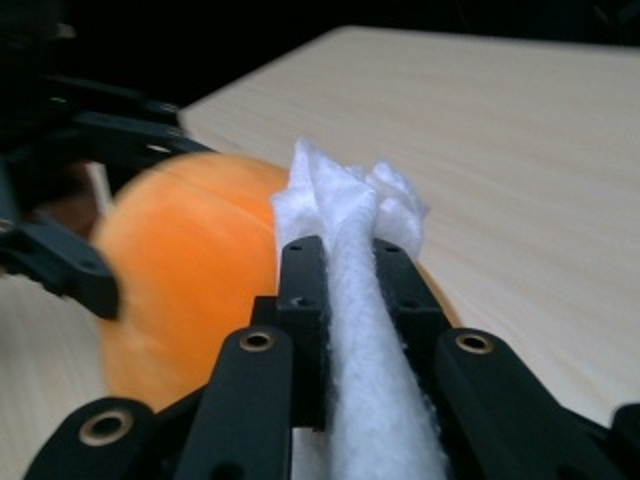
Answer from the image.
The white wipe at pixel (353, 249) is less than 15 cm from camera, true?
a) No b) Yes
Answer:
b
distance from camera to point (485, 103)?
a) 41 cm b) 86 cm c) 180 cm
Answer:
a
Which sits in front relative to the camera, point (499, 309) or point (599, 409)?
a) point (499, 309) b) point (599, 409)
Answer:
b
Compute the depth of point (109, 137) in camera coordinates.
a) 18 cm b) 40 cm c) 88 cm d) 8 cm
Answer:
a
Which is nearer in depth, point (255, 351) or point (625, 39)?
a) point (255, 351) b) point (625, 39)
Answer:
a
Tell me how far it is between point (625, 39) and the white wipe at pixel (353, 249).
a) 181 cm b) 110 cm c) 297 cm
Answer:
a
